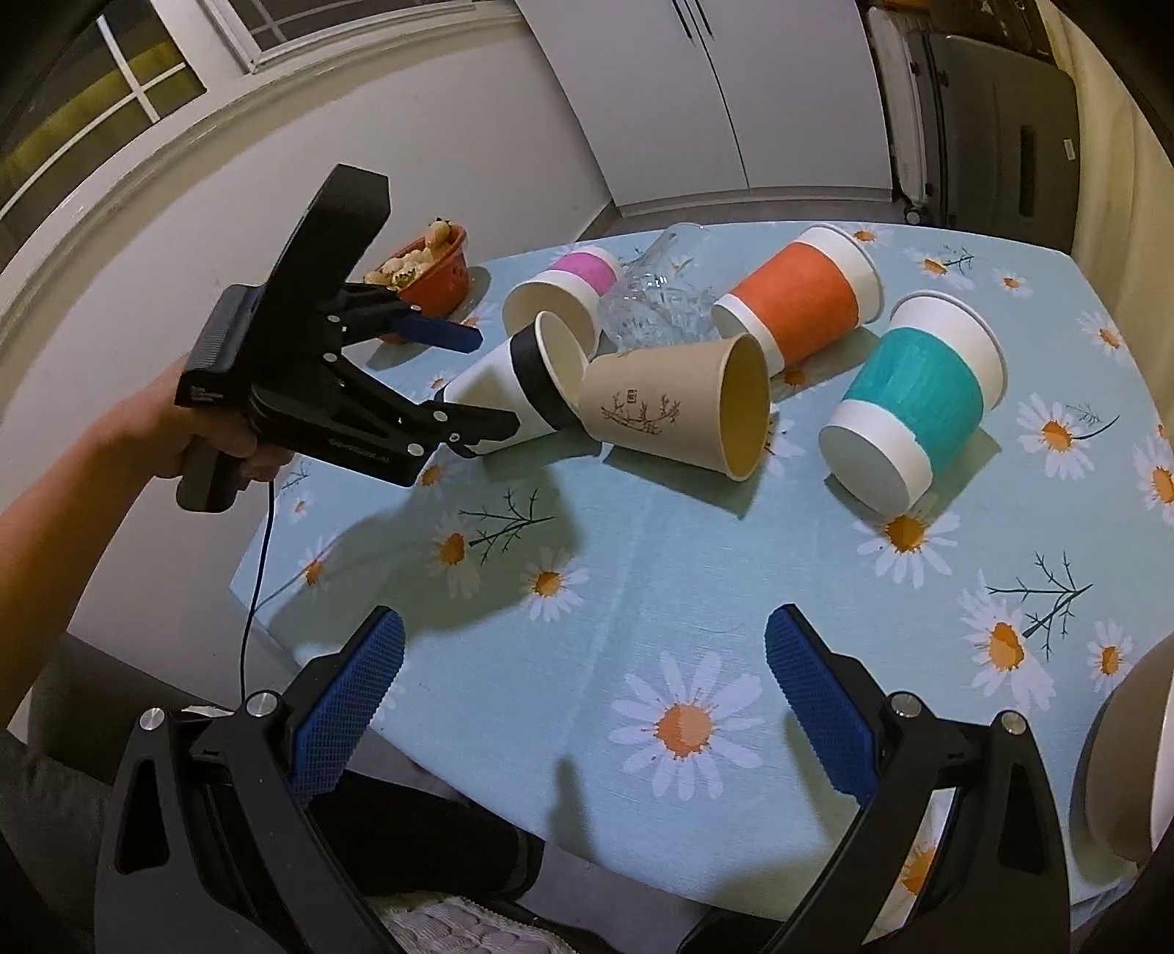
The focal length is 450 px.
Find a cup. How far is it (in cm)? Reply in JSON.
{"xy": [695, 405], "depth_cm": 18.6}
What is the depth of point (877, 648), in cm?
15.0
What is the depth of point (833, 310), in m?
0.207
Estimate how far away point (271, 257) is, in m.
0.559
